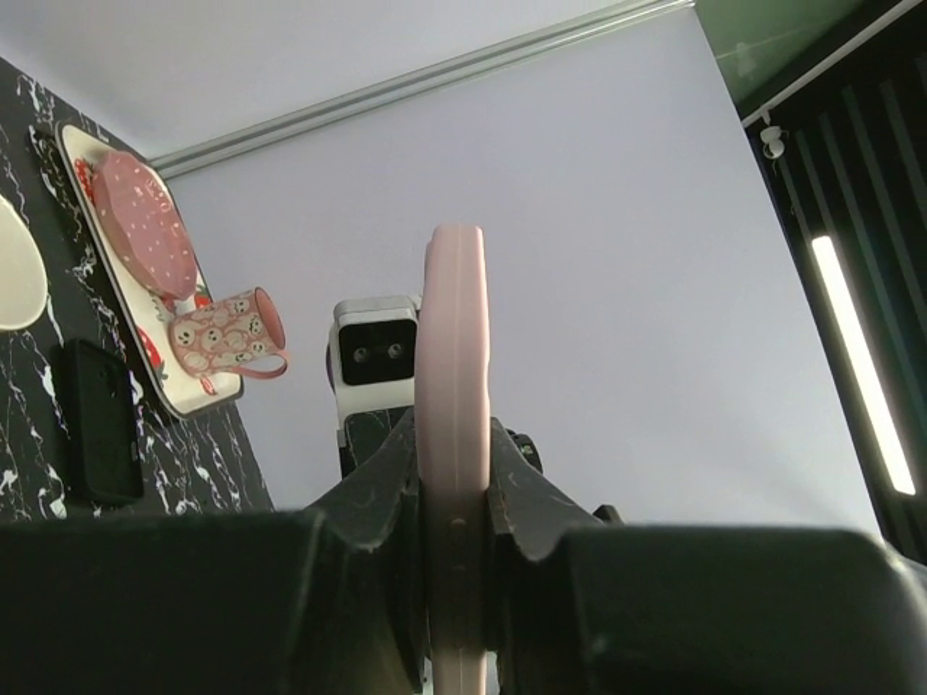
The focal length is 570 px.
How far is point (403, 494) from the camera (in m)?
0.089
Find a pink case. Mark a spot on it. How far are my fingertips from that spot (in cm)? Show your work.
Where the fingertips would meet: pixel (458, 426), depth ≈ 14.9 cm
Pink case: pixel (452, 346), depth ≈ 9.6 cm
Forward = object depth − fingertip depth = 9.6 − 14.9 = -5.3 cm
Right of the fingertips ≈ 0.0 cm
Down from the fingertips ≈ -2.0 cm
Straight-line distance = √(forward² + right² + down²) = √((-5.3)² + 0.0² + (-2.0)²) = 5.7 cm
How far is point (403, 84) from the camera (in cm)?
92.0
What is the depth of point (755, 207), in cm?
95.0
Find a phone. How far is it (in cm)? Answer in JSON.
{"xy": [105, 466], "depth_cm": 48.8}
